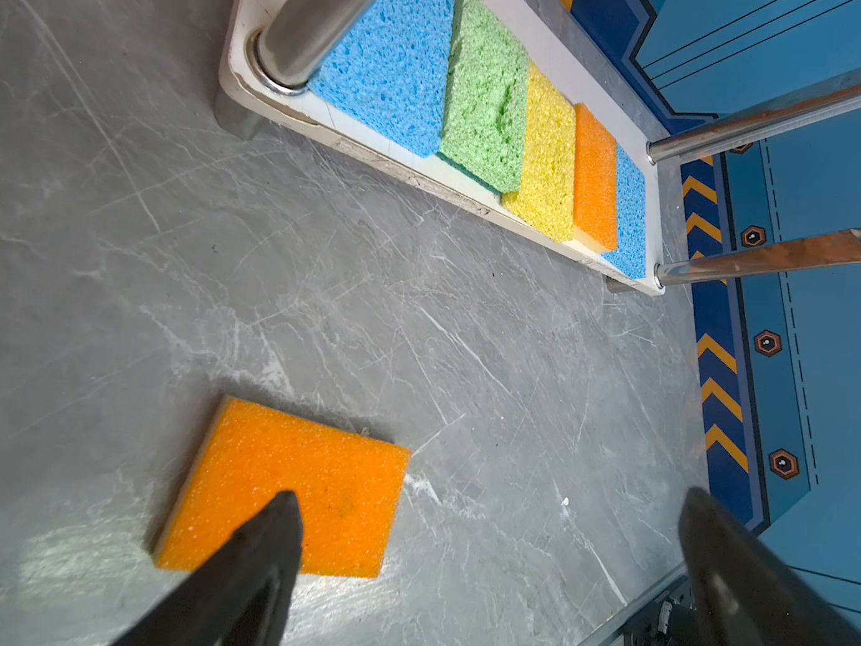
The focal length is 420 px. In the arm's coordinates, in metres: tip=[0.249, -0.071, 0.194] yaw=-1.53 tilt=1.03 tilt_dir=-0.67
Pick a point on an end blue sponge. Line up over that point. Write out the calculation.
End blue sponge: pixel (381, 77)
Where the gripper would land: (236, 449)
Gap right in the picture ≈ 0.028 m
Gap up in the picture ≈ 0.177 m
Picture right, in the arm's axes = (cos(yaw), sin(yaw)) = (cos(-1.53), sin(-1.53)) = (0.041, -0.999)
Picture up, in the arm's axes = (-sin(yaw), cos(yaw)) = (0.999, 0.041)
Move = gap right · picture right + gap up · picture up = 0.028 · (0.041, -0.999) + 0.177 · (0.999, 0.041) = (0.178, -0.021) m
Goal = tip + move = (0.249, -0.071) + (0.178, -0.021) = (0.427, -0.092) m
Length of the move = √(0.178² + (-0.021)²) = 0.179 m
Lined up before the move (within 0.02 m)? 0.179 ≥ 0.02, so no
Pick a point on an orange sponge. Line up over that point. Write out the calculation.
Orange sponge: pixel (592, 139)
Where the gripper would land: (236, 449)
Gap right in the picture ≈ 0.248 m
Gap up in the picture ≈ 0.235 m
Picture right, in the arm's axes = (cos(yaw), sin(yaw)) = (cos(-1.53), sin(-1.53)) = (0.041, -0.999)
Picture up, in the arm's axes = (-sin(yaw), cos(yaw)) = (0.999, 0.041)
Move = gap right · picture right + gap up · picture up = 0.248 · (0.041, -0.999) + 0.235 · (0.999, 0.041) = (0.245, -0.238) m
Goal = tip + move = (0.249, -0.071) + (0.245, -0.238) = (0.494, -0.309) m
Length of the move = √(0.245² + (-0.238)²) = 0.342 m
Lined up before the move (within 0.02 m)? 0.342 ≥ 0.02, so no
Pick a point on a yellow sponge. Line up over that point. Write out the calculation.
Yellow sponge: pixel (543, 202)
Where the gripper would land: (236, 449)
Gap right in the picture ≈ 0.170 m
Gap up in the picture ≈ 0.154 m
Picture right, in the arm's axes = (cos(yaw), sin(yaw)) = (cos(-1.53), sin(-1.53)) = (0.041, -0.999)
Picture up, in the arm's axes = (-sin(yaw), cos(yaw)) = (0.999, 0.041)
Move = gap right · picture right + gap up · picture up = 0.170 · (0.041, -0.999) + 0.154 · (0.999, 0.041) = (0.161, -0.164) m
Goal = tip + move = (0.249, -0.071) + (0.161, -0.164) = (0.410, -0.235) m
Length of the move = √(0.161² + (-0.164)²) = 0.230 m
Lined up before the move (within 0.02 m)? 0.230 ≥ 0.02, so no
